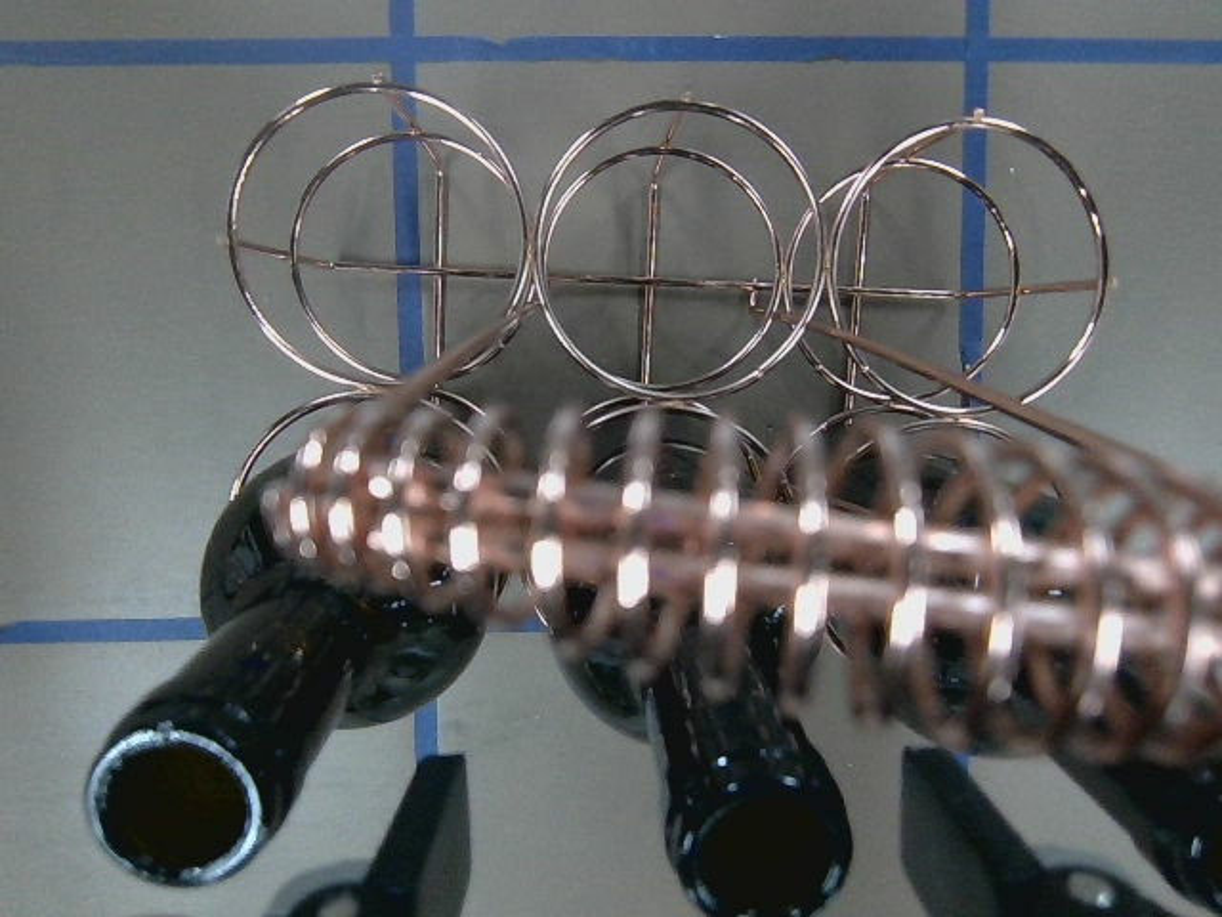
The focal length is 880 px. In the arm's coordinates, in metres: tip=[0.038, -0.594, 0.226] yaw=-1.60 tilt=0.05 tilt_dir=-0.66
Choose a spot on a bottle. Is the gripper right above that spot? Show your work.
Bottle: at (197, 774)
Where the gripper would land: (681, 785)
Error right in the image ≈ -0.073 m
Error up in the image ≈ 0.017 m
Image right, in the arm's axes = (cos(yaw), sin(yaw)) = (cos(-1.60), sin(-1.60)) = (-0.029, -1.000)
Image up, in the arm's axes = (-sin(yaw), cos(yaw)) = (1.000, -0.029)
Move = error right · image right + error up · image up = -0.073 · (-0.029, -1.000) + 0.017 · (1.000, -0.029) = (0.019, 0.073) m
New position = tip + move = (0.038, -0.594) + (0.019, 0.073) = (0.057, -0.521) m
Distance to move = √(0.019² + 0.073²) = 0.075 m
Lined up (within 0.02 m)? 0.075 ≥ 0.02, so no
